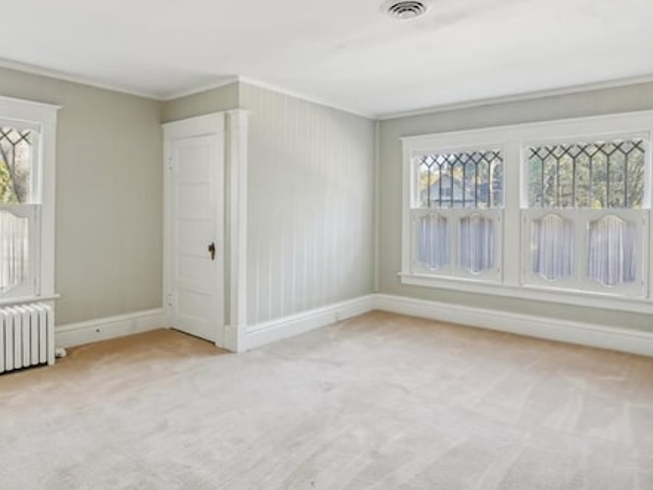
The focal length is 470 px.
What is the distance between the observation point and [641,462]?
2.64 metres

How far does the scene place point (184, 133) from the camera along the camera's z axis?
4715 mm

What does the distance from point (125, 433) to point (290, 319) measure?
2.32 m

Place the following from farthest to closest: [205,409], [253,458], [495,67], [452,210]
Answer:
1. [452,210]
2. [495,67]
3. [205,409]
4. [253,458]

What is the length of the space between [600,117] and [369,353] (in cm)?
307

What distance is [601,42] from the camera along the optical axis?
3436mm

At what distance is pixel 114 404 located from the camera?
3096mm

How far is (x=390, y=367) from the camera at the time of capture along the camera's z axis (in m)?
3.98

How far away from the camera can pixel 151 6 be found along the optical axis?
269 cm

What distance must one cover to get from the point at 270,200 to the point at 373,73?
154 centimetres

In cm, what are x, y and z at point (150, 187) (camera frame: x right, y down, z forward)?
(-188, -62, 489)

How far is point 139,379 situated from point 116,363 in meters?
0.48

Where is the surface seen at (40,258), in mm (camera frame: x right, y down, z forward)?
(-2523, 116, 4021)

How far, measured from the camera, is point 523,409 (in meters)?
3.26

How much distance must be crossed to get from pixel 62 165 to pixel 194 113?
1.33 metres

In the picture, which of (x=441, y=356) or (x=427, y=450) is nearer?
(x=427, y=450)

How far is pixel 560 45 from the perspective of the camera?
11.4 feet

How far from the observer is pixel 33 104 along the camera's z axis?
3.88 m

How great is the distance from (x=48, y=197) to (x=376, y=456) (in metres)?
3.45

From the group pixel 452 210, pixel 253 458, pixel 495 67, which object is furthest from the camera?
pixel 452 210

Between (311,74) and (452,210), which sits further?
(452,210)

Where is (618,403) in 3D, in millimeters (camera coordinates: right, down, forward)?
(1953, 1060, 3404)

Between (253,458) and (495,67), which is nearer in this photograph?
(253,458)
